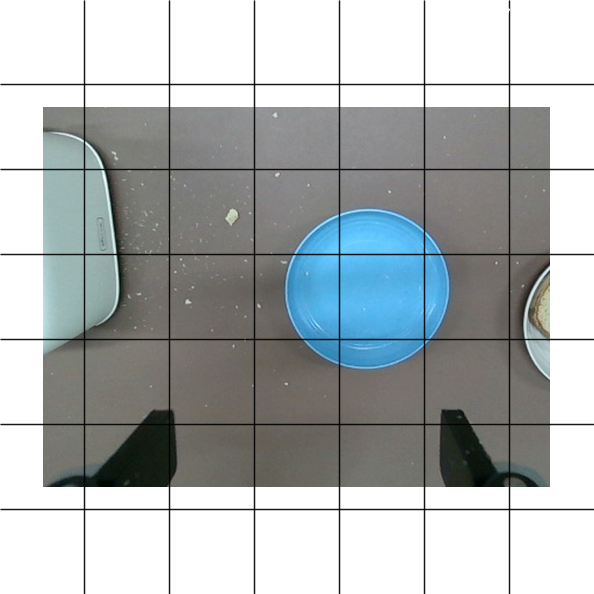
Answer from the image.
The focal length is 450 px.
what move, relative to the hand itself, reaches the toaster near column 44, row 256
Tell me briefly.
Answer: 10.1 in to the left, 1.4 in up and 9.6 in forward, relative to the hand.
